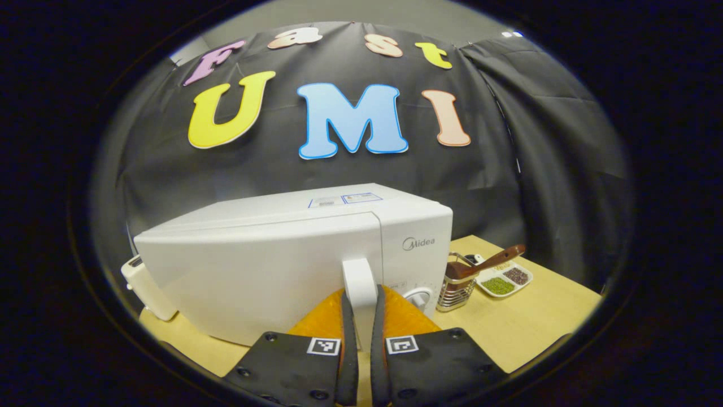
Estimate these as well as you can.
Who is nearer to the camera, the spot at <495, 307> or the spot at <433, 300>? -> The spot at <433, 300>.
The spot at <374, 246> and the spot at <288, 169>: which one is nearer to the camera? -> The spot at <374, 246>.
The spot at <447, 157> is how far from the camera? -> 59.9 centimetres.
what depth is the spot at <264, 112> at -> 44.1 centimetres.
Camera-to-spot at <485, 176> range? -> 63.4 centimetres.
